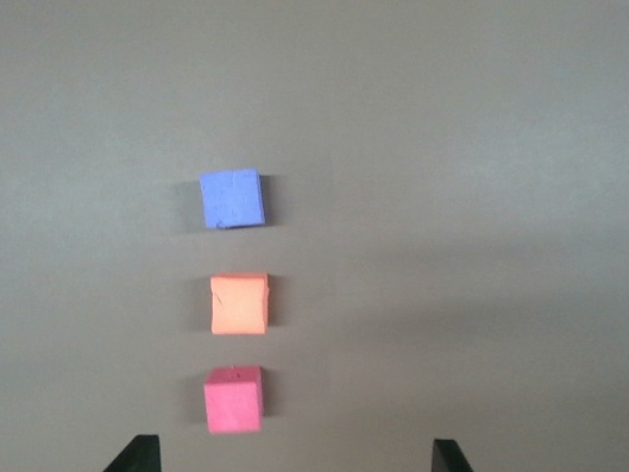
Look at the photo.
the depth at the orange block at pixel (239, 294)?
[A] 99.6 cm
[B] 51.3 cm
[B] 51.3 cm
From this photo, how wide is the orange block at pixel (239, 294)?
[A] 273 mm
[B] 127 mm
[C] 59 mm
[C] 59 mm
